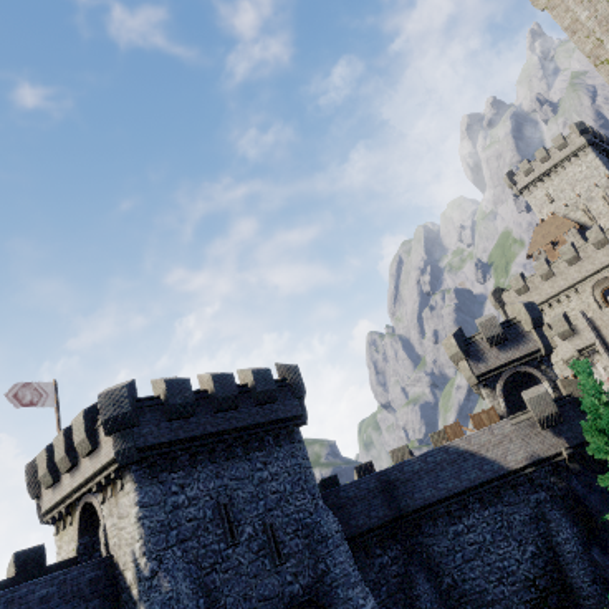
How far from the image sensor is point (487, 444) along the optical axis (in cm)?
3255

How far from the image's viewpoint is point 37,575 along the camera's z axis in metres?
26.5

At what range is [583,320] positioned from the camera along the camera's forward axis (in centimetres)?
4674

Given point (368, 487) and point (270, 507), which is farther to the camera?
point (368, 487)

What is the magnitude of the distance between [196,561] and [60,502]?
8.90m

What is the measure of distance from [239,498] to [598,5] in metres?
25.3

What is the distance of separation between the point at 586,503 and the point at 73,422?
87.6 ft

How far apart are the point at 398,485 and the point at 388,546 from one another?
3.20 metres

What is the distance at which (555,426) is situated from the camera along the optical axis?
31.6 metres

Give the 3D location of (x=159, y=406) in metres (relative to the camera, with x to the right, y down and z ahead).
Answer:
(-6.66, 4.42, 25.87)

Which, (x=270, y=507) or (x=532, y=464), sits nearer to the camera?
(x=270, y=507)

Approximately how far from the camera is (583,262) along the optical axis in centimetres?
5029

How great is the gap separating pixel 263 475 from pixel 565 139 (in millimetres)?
55556

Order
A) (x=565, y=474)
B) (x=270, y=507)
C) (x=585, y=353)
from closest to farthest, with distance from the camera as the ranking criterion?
1. (x=270, y=507)
2. (x=565, y=474)
3. (x=585, y=353)

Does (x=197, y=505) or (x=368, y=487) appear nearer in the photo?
(x=197, y=505)

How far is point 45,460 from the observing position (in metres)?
29.1

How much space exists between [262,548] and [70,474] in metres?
10.0

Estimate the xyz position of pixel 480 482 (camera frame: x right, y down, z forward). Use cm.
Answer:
(1015, 980, 3224)

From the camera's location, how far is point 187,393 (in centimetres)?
2646

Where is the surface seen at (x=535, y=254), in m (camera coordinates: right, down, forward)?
(28.41, -6.57, 64.11)

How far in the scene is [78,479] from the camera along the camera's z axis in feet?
89.3

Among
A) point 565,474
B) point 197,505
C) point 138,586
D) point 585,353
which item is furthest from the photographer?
point 585,353

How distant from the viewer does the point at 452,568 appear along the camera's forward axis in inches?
1276
